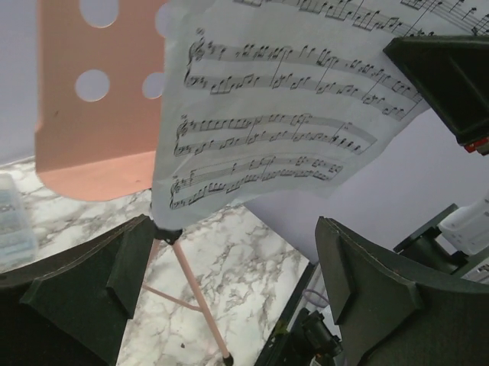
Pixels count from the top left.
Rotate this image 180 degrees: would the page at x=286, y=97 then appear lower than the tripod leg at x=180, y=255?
yes
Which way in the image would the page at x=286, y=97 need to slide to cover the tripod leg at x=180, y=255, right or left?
left
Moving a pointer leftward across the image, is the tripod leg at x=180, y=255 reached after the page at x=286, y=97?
yes
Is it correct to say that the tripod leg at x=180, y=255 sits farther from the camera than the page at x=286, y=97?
yes
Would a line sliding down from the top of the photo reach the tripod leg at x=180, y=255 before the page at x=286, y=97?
no
